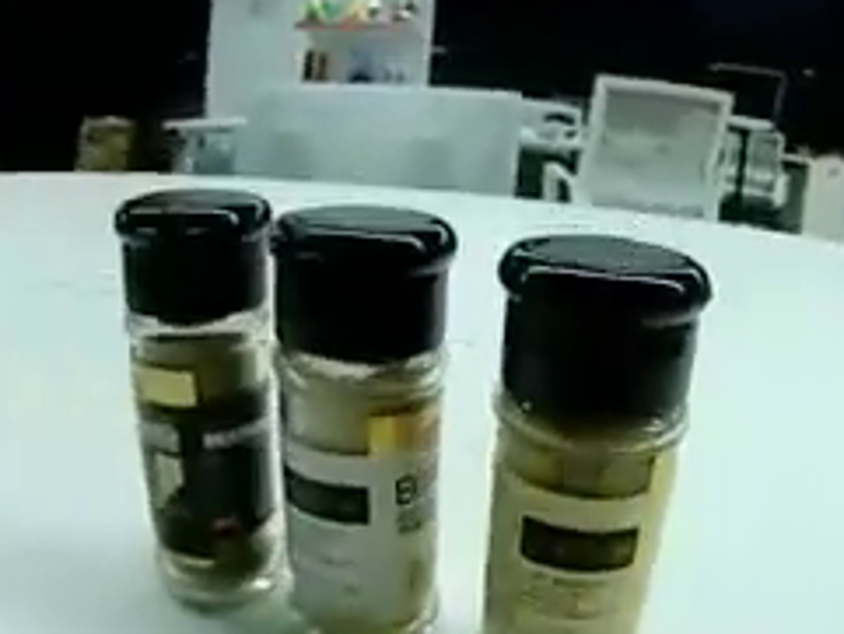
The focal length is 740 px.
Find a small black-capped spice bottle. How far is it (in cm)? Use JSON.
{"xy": [197, 271], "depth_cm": 16.1}
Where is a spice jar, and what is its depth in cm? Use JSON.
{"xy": [600, 320], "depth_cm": 13.1}
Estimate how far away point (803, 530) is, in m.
0.257
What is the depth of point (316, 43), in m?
3.710
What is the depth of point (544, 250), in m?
0.145
